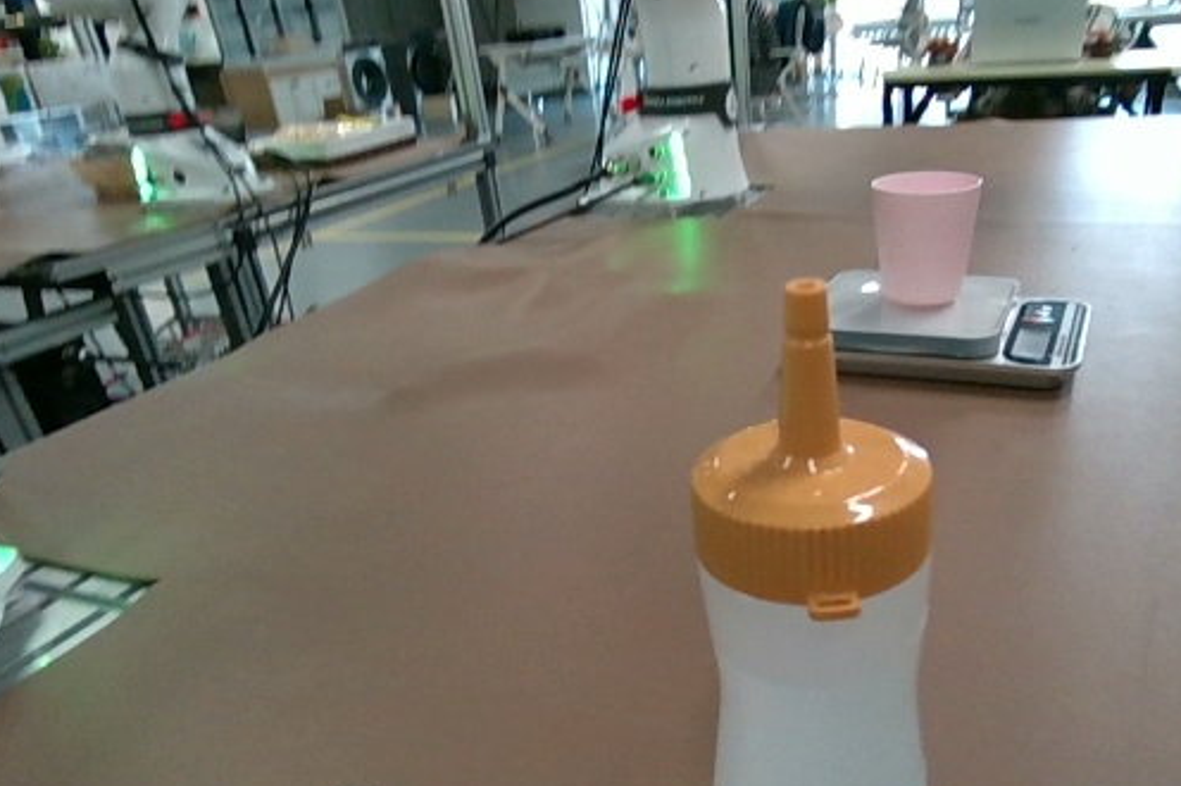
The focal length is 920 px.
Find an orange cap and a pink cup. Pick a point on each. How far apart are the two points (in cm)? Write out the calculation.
Orange cap: pixel (813, 501), depth ≈ 18.6 cm
Pink cup: pixel (925, 208), depth ≈ 62.1 cm
Gap across the image ≈ 22.4 cm
Depth gap = 62.1 - 18.6 = 43.5 cm
Straight-line distance = √(gap across the image² + depth gap²) = √(22.4² + 43.5²) = 48.9 cm
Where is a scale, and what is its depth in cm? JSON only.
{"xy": [1008, 339], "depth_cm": 64.7}
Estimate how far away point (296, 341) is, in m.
0.825
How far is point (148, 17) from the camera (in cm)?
146.4
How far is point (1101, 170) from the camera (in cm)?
125.8
